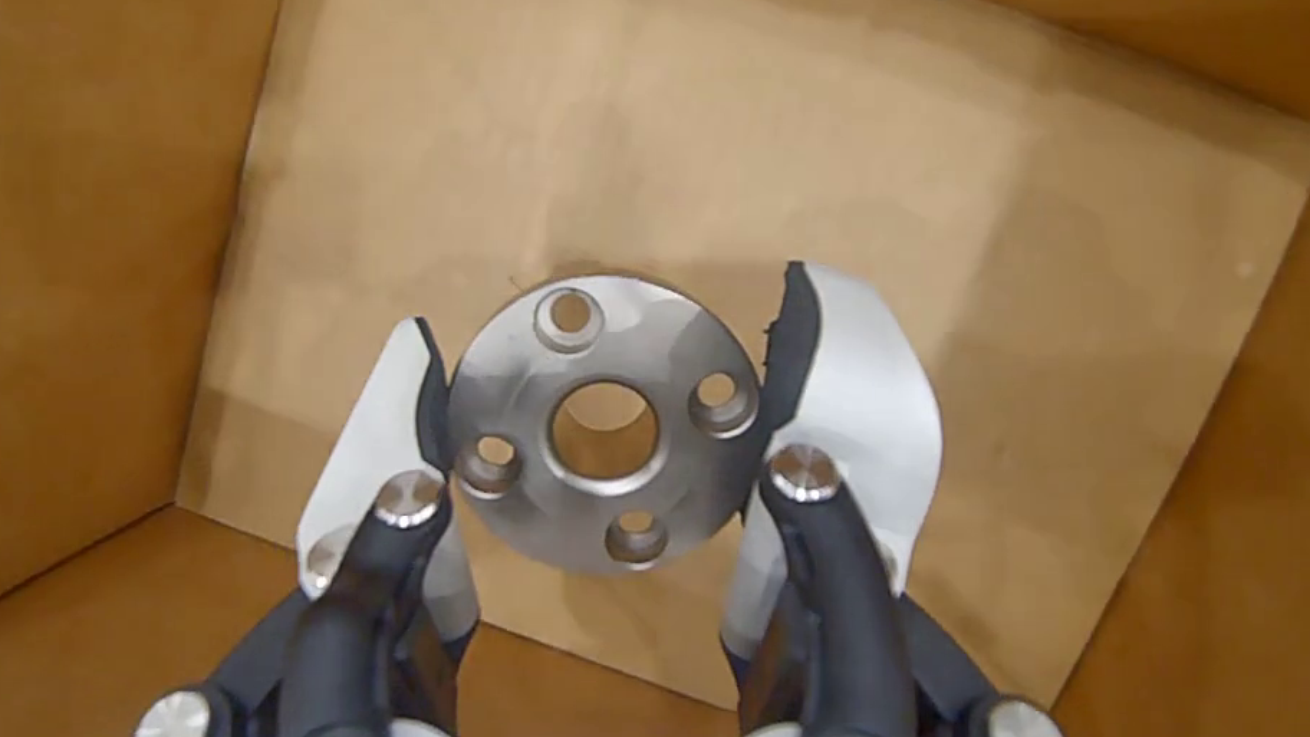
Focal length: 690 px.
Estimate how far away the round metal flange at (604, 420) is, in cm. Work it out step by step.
True span ≈ 5.1 cm
Endpoints: (604, 275), (604, 571)
Apparent span = 571 - 275 = 296 px
Depth = focal length · true span / apparent span = 690 · 5.1 / 296 = 11.9 cm
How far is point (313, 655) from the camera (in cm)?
6.8
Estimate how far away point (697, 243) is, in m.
0.193
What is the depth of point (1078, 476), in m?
0.188
